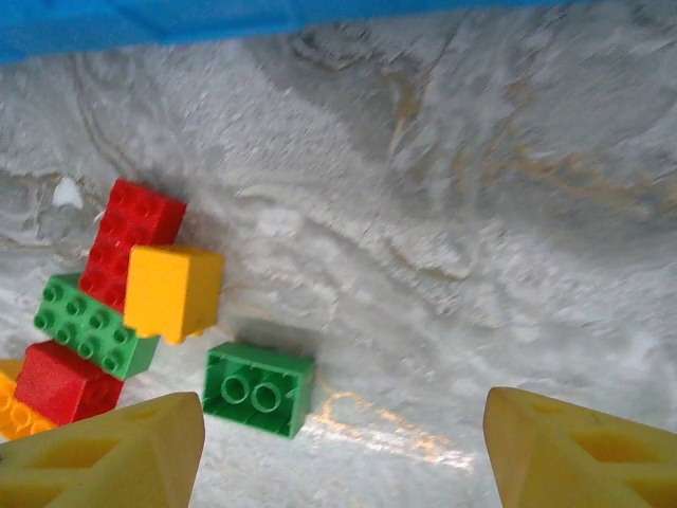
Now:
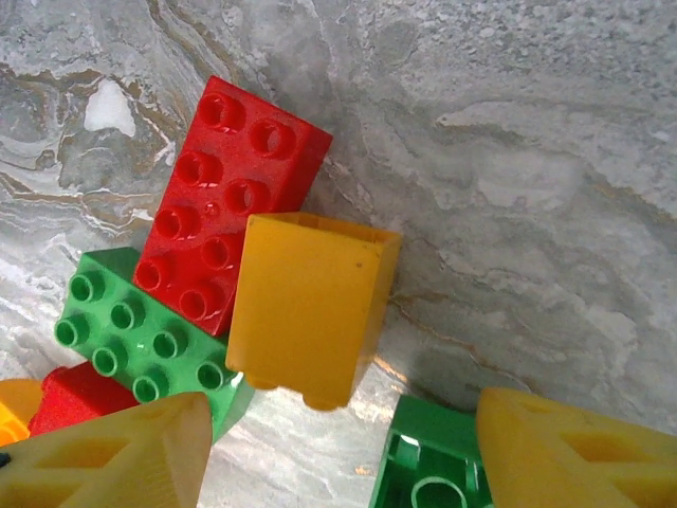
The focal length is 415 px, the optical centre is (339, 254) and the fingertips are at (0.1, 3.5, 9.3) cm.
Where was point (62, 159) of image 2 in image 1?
[39, 223]
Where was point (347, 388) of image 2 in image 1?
[181, 328]
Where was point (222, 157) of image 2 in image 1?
[123, 218]
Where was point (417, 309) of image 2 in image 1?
[235, 294]
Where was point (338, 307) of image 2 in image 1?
[173, 287]
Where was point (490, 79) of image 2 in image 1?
[258, 173]
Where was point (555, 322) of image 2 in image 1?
[300, 294]
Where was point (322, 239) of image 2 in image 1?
[165, 255]
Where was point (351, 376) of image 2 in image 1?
[183, 321]
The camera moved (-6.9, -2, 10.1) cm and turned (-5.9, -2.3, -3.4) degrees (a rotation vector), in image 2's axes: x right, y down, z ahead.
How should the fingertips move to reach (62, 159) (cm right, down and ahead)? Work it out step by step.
Match in image 1: (39, 223)
Lens distortion: small
With the camera's turn undone = (39, 223) rotated by (5.9, 2.3, 3.4) degrees = (63, 164)
Parallax in y = 164 - 159 = 5 px, too small to triangulate
Depth ≈ 14.7 cm
Right of the camera ≈ -10.0 cm
Down from the camera ≈ -3.4 cm
Offset = (right, down, depth) - fingertips = (-10.0, -3.4, 14.7) - (0.1, 3.5, 9.3) = (-10.1, -6.9, 5.4) cm
Would the fingertips close on that exact spot? no
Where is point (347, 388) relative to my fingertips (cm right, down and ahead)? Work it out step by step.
Match in image 1: (181, 328)
Lens distortion: small
With the camera's turn undone = (181, 328) rotated by (5.9, 2.3, 3.4) degrees = (199, 275)
Parallax in x = 199 - 347 = -148 px
Pixels from centre = 199 - 339 = -140 px
Depth = (focal length × move right - pixels from centre × move ahead) / parallax = (415 × (-6.9) - (-140) × 10.1) / (-148) = (-2863.5 - (-1414)) / (-148) = -1449.5 / (-148) = 9.8 cm
Right of the camera = (x - centre x) × depth / focal length = (347 - 339) × 9.8 / 415 = 0.2 cm
Down from the camera = (y - centre y) × depth / focal length = (388 - 254) × 9.8 / 415 = 3.2 cm
Offset = (right, down, depth) - fingertips = (0.2, 3.2, 9.8) - (0.1, 3.5, 9.3) = (0.1, -0.3, 0.5) cm
Would the fingertips close on that exact spot? maybe
